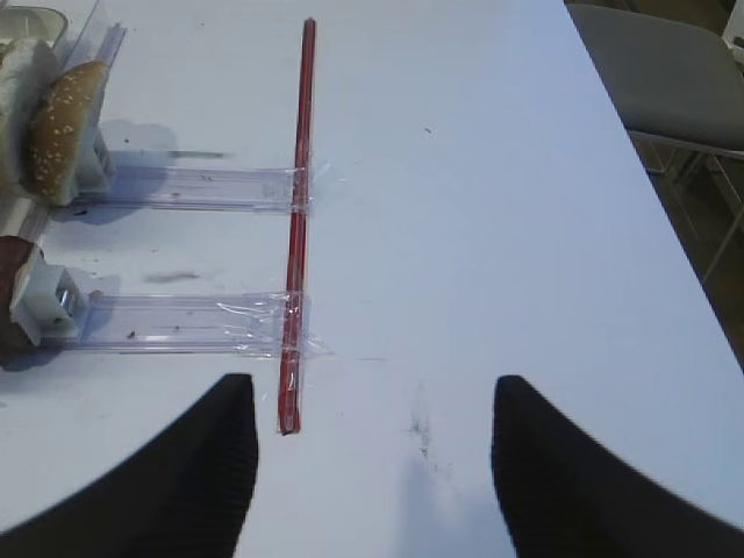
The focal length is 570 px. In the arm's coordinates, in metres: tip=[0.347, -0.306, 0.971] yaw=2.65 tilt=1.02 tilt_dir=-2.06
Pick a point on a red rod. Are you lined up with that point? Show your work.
Red rod: at (300, 222)
Spot straight below the gripper: (371, 541)
Gap right in the image ≈ -0.046 m
Gap up in the image ≈ 0.184 m
Image right, in the arm's axes = (cos(yaw), sin(yaw)) = (cos(2.65), sin(2.65)) = (-0.882, 0.472)
Image up, in the arm's axes = (-sin(yaw), cos(yaw)) = (-0.472, -0.882)
Move = gap right * image right + gap up * image up = -0.046 * (-0.882, 0.472) + 0.184 * (-0.472, -0.882) = (-0.046, -0.184) m
New position = tip + move = (0.347, -0.306) + (-0.046, -0.184) = (0.301, -0.490) m
Distance to move = sqrt((-0.046)^2 + (-0.184)^2) = 0.190 m
Lined up (within 0.02 m)? 0.190 >= 0.02, so no
